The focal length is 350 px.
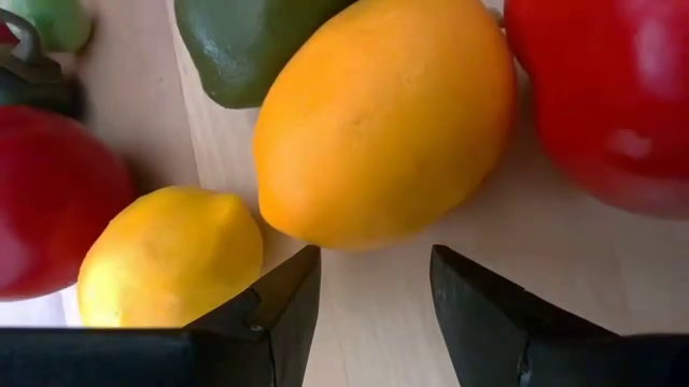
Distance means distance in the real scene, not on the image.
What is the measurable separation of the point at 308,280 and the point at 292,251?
0.184 feet

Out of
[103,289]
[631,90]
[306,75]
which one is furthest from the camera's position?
[103,289]

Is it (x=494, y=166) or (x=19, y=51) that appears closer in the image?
(x=494, y=166)

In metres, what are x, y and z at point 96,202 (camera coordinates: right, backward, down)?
(-0.090, -0.123, 0.002)

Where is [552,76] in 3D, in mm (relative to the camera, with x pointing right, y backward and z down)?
(41, -69, -24)

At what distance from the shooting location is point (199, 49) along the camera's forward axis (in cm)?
10.3

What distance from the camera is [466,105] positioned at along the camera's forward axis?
73mm

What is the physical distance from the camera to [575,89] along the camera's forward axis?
0.066 metres

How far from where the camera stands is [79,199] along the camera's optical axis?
0.392 ft

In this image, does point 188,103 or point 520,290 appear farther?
point 188,103

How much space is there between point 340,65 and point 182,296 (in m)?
0.078

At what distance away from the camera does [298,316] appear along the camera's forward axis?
7.4cm

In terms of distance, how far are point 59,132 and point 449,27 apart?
13.5cm

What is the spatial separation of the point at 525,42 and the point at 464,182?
32mm

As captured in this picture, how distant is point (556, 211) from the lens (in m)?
0.110

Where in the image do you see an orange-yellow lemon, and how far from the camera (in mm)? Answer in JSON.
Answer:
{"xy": [388, 119], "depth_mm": 72}

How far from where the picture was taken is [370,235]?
85 mm

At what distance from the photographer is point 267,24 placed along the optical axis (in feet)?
0.304
